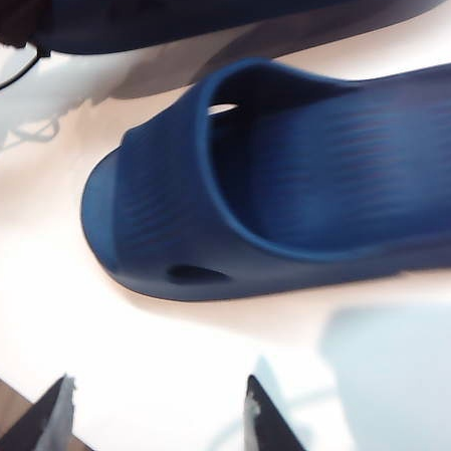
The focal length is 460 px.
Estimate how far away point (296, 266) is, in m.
0.20
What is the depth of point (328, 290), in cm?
22.5
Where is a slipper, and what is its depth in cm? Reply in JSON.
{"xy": [324, 180], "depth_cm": 22.6}
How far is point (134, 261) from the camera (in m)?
0.25
